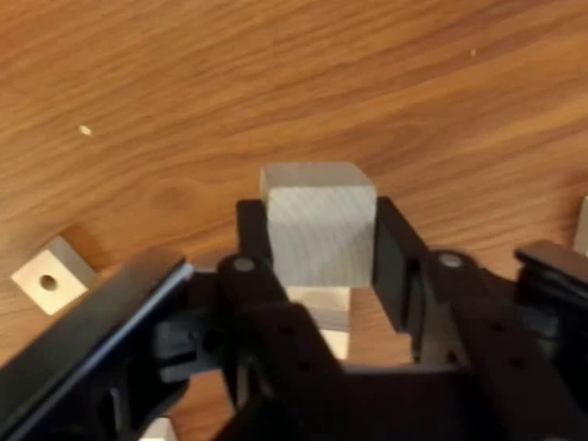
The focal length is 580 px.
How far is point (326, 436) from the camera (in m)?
0.072
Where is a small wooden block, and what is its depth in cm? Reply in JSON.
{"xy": [54, 277], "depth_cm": 29.1}
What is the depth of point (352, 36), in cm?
23.0
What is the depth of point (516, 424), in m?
0.074
